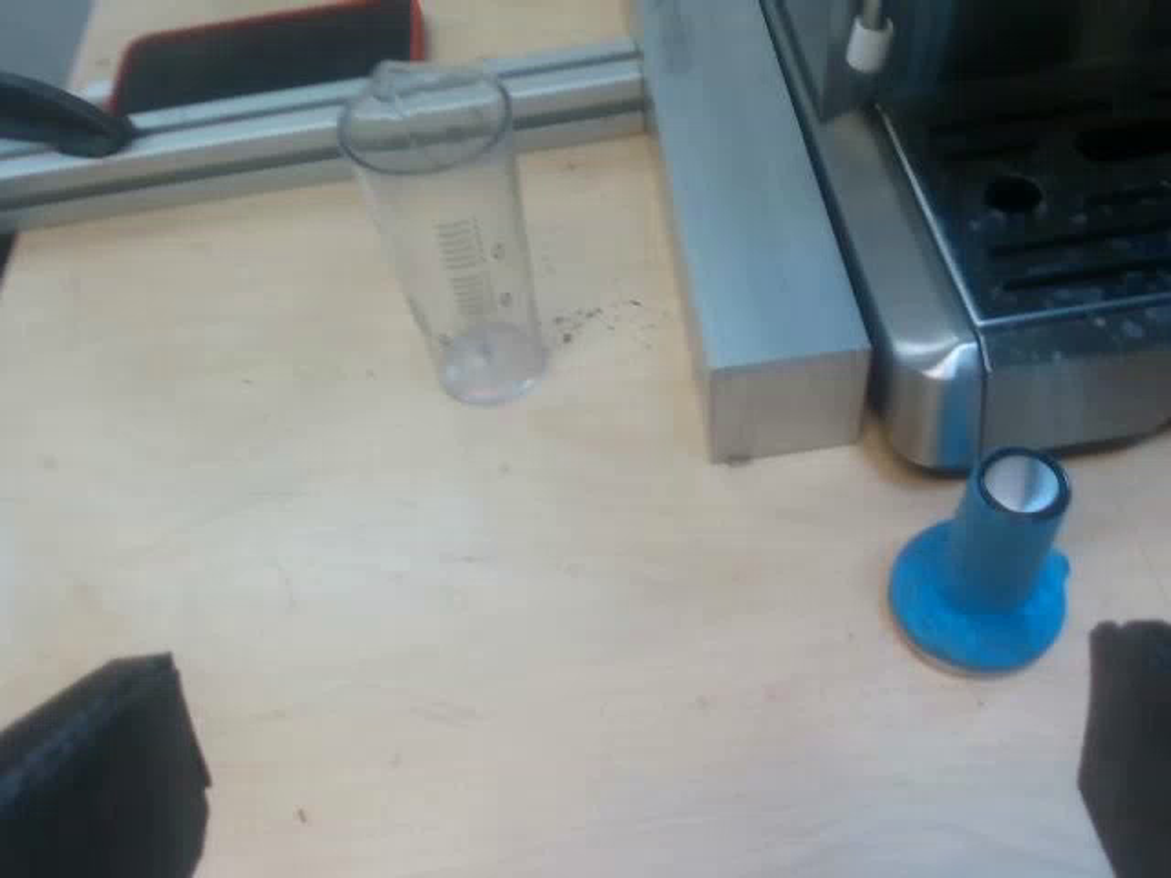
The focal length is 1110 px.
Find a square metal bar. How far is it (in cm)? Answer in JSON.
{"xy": [762, 256], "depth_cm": 36.5}
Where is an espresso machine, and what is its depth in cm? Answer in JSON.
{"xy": [1025, 238], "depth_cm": 35.0}
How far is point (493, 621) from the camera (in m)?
0.352
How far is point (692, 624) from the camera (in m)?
0.344
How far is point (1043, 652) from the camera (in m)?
0.320
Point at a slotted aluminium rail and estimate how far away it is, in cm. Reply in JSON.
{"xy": [273, 132], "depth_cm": 46.7}
